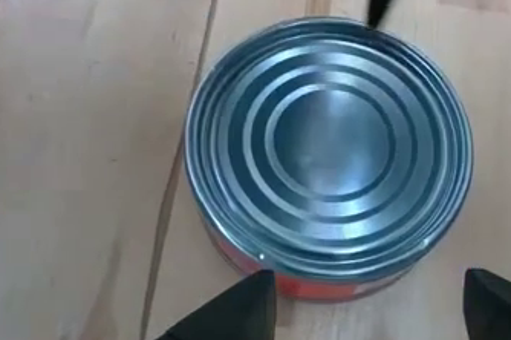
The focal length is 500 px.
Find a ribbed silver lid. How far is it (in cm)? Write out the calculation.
Location: (328, 150)
Edge pixels: (203, 218), (454, 93)
Size in pixels = √((454 - 203)² + (218 - 93)²) = 280 px
Physical size ≈ 8.0 cm
Distance = focal length × physical size / size in pixels = 500 × 8.0 / 280 = 14.3 cm
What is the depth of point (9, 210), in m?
0.159
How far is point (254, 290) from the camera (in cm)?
9.2
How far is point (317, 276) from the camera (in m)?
0.125
